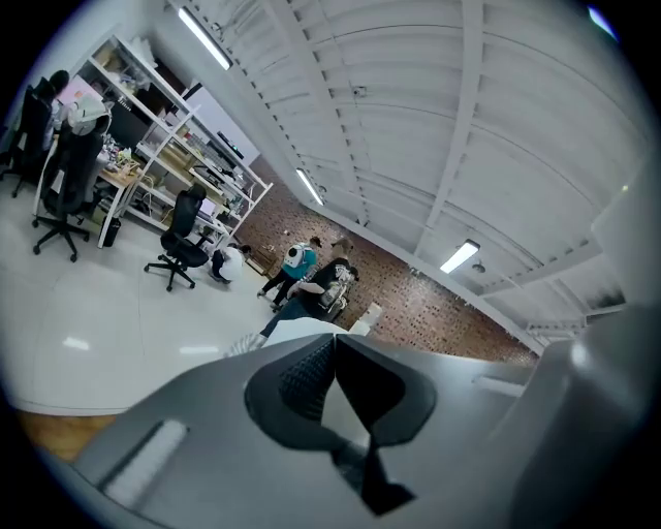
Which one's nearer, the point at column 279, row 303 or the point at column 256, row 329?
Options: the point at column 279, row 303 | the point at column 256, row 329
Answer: the point at column 256, row 329
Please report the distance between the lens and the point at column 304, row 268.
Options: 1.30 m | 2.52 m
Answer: 2.52 m
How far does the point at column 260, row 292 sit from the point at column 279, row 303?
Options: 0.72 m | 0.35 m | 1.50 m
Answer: 0.35 m
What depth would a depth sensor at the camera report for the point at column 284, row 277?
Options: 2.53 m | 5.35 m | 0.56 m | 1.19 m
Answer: 2.53 m
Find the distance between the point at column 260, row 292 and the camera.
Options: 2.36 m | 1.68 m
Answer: 2.36 m
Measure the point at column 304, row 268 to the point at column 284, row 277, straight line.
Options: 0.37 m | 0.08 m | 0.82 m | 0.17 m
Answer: 0.37 m
